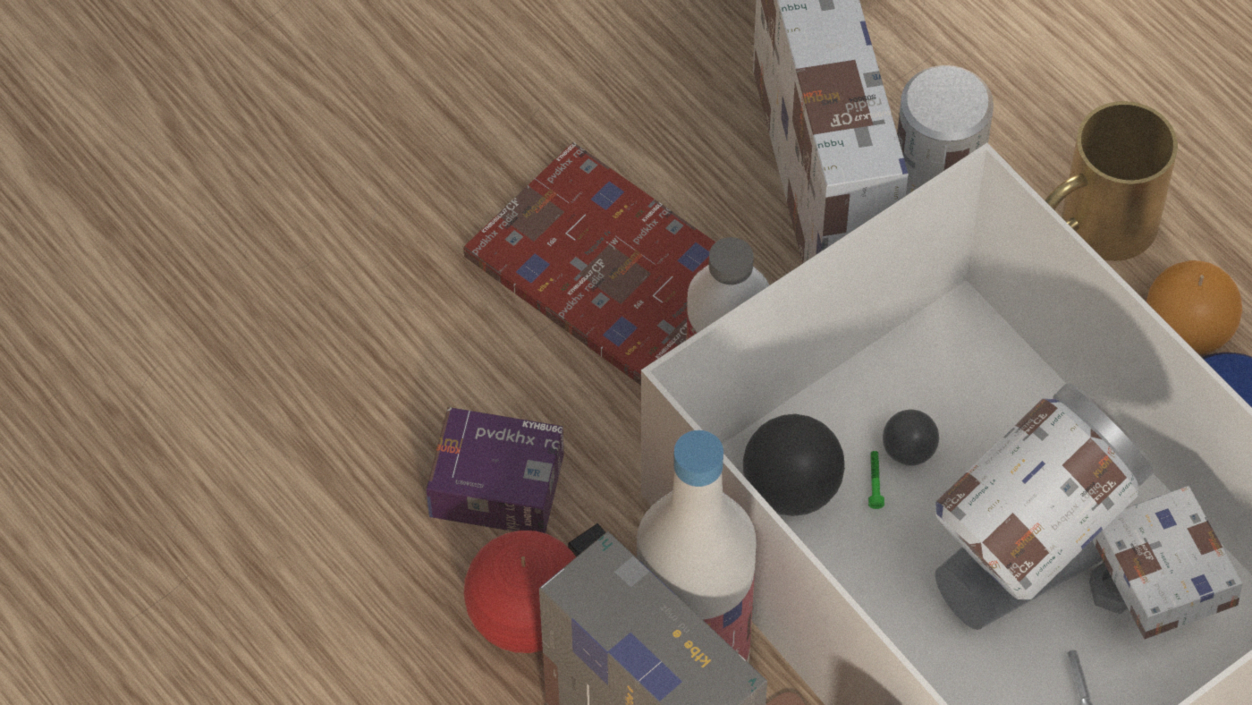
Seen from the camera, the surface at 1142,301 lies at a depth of 222 centimeters.
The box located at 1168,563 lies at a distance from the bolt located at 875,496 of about 22 centimeters.
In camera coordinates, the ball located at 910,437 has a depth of 232 centimeters.
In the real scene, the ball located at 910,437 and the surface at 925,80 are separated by 26 centimeters, point to point.
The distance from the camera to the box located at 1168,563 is 221 centimeters.
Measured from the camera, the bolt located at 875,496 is 232 centimeters away.
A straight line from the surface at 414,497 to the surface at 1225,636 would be 57 centimeters long.
